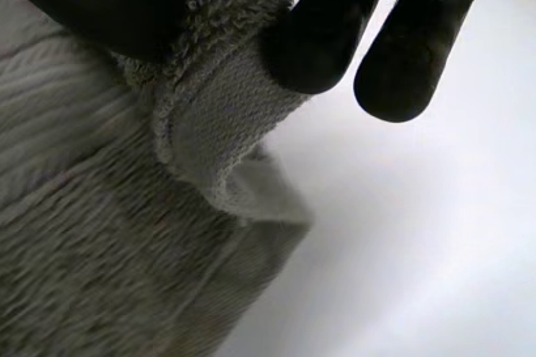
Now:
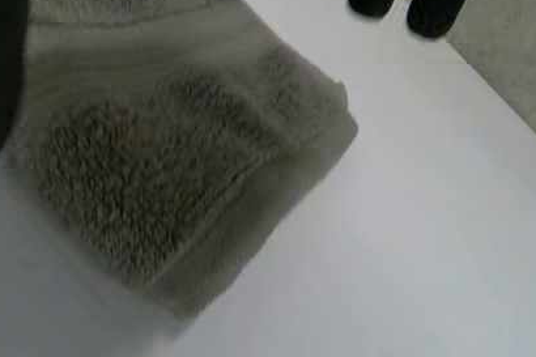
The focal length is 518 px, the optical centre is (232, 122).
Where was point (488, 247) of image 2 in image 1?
out of view
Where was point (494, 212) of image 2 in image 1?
out of view
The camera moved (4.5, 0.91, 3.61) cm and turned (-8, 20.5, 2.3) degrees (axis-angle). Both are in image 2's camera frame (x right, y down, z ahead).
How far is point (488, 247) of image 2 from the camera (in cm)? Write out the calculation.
In image 1: out of view, so can't triangulate
Estimated depth ~ 31.5 cm
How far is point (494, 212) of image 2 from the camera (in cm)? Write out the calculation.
In image 1: out of view, so can't triangulate
Estimated depth ~ 35.4 cm
